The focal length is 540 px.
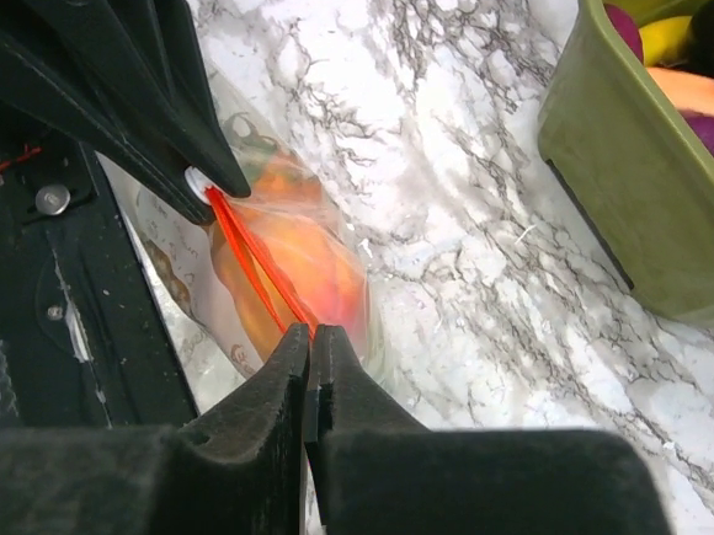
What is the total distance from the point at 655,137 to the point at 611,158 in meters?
0.05

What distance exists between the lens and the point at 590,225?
0.45 m

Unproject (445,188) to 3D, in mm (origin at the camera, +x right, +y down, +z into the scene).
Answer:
(75, -68, 461)

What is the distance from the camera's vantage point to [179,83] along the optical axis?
7.04 inches

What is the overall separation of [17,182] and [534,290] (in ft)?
1.48

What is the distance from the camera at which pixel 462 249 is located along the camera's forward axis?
446 mm

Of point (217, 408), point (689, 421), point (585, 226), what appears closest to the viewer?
point (217, 408)

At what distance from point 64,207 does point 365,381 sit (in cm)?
43.6

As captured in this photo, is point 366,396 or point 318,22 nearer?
point 366,396

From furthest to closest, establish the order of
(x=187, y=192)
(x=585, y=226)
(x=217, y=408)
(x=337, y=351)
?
(x=585, y=226)
(x=187, y=192)
(x=337, y=351)
(x=217, y=408)

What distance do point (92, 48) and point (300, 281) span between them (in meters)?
0.10

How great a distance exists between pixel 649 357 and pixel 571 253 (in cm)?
9.9

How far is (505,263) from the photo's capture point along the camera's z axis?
442mm

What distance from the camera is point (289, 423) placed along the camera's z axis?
0.08 metres

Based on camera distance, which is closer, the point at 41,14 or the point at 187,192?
the point at 41,14

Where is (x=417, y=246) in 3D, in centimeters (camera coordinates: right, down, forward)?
(5.0, -1.7, 44.6)

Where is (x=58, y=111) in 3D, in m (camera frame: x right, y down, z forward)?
(-0.086, -0.045, 0.150)

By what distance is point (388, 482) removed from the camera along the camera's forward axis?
1.27 inches

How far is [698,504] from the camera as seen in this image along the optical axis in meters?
0.39

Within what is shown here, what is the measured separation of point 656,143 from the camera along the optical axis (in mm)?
312

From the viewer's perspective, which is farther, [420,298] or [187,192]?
[420,298]

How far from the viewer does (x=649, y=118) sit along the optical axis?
30.0 centimetres

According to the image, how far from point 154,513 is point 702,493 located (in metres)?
0.47
